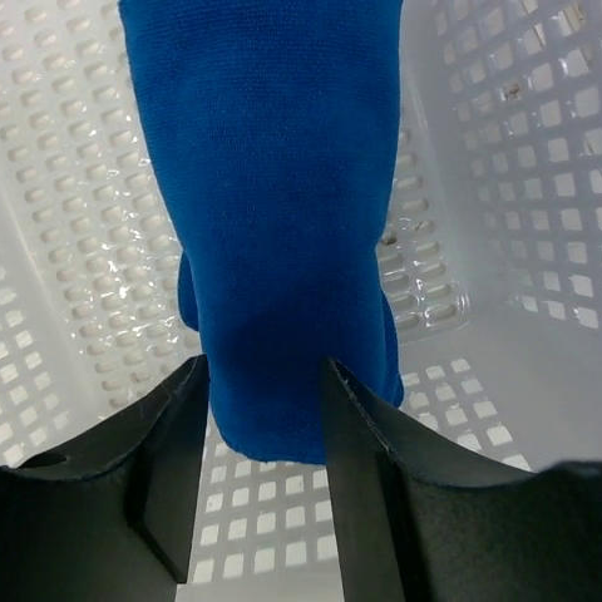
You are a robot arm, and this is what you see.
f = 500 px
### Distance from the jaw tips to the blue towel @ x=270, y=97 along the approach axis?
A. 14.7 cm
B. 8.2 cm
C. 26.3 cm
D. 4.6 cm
D

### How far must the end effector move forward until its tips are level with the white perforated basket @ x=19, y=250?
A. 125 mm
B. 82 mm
B

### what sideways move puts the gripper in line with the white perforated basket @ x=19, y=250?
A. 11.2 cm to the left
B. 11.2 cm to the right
A

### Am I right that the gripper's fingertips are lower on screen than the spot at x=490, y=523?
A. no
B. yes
A

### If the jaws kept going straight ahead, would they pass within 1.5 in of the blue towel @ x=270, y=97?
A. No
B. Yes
A

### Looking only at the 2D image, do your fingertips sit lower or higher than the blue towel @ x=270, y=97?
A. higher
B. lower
B

